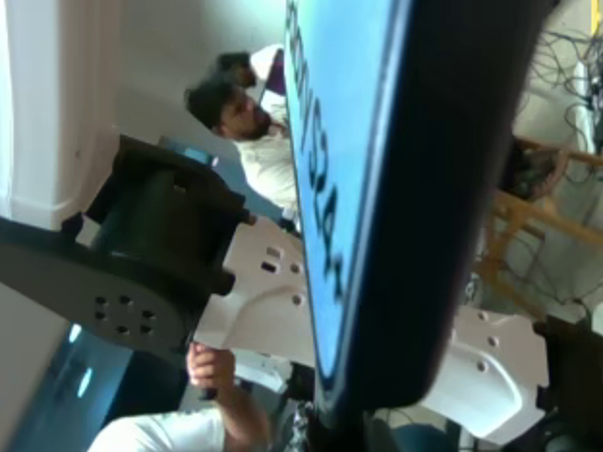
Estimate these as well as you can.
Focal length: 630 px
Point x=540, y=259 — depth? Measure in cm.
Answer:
I'd estimate 266.2 cm.
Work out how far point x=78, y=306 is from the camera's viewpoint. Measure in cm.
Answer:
The camera is 31.3 cm from point x=78, y=306.
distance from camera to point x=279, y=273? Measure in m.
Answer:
The depth is 0.321 m.
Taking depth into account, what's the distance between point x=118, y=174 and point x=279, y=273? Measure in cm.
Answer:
Roughly 9.6 cm.
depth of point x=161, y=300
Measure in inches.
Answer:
Approximately 11.8 in.
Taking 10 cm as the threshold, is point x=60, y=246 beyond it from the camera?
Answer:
Yes.
